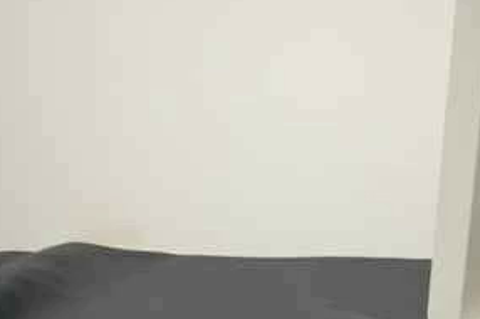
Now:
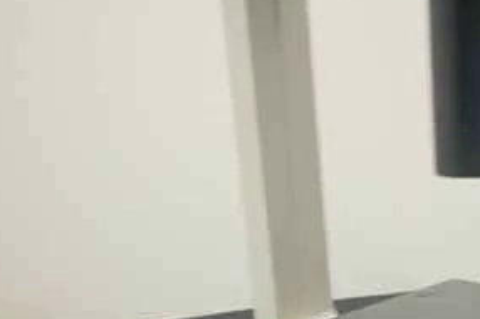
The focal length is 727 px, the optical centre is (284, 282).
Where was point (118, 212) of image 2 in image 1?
[225, 139]
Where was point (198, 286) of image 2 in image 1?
[298, 228]
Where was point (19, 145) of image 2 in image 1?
[132, 55]
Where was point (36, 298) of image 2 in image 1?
[131, 218]
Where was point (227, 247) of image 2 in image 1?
[334, 191]
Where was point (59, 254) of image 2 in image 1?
[160, 176]
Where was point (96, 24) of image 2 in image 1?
out of view
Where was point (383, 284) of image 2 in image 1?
out of view
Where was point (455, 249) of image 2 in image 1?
out of view
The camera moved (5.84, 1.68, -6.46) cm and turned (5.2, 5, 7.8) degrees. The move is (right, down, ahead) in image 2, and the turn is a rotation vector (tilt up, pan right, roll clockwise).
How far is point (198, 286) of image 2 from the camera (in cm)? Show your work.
Match in image 1: (298, 228)
Lens distortion: small
Corrected for the turn = (298, 228) rotated by (-5.2, -5, -7.8) degrees = (232, 297)
Disparity in x = 232 - 198 = 34 px
Pixels from centre = 232 - 284 = -52 px
Depth = (focal length * move right - pixels from centre * move ahead) / disparity = (727 * 5.84 - (-52) * (-6.46)) / 34 = (4245.68 - 335.92) / 34 = 3909.76 / 34 = 115.0 cm
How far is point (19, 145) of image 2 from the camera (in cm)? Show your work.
Match in image 1: (132, 55)
Lens distortion: small
Corrected for the turn = (132, 55) rotated by (-5.2, -5, -7.8) degrees = (44, 148)
Disparity in x = 44 - 19 = 25 px
Pixels from centre = 44 - 284 = -240 px
Depth = (focal length * move right - pixels from centre * move ahead) / disparity = (727 * 5.84 - (-240) * (-6.46)) / 25 = (4245.68 - 1550.4) / 25 = 2695.28 / 25 = 107.8 cm
